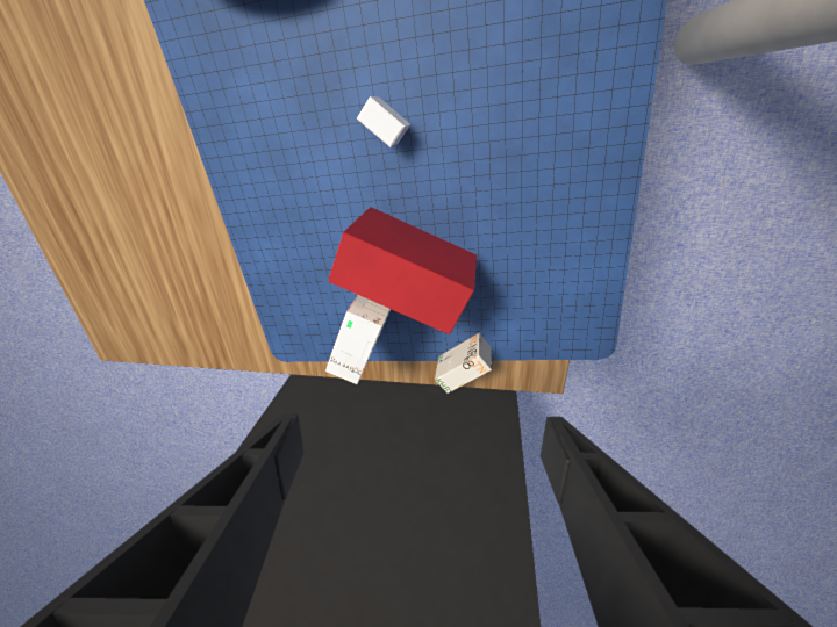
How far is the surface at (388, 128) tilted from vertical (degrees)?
90
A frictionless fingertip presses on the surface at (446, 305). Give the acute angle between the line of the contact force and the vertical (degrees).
0
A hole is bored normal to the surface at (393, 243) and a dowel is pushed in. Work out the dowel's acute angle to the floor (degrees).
0
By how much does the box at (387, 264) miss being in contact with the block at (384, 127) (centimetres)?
6
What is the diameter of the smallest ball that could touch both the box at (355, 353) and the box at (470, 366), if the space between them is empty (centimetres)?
7
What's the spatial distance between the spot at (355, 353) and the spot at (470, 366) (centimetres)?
11
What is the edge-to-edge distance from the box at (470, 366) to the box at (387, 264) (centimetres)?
5
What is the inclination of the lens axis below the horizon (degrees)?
60
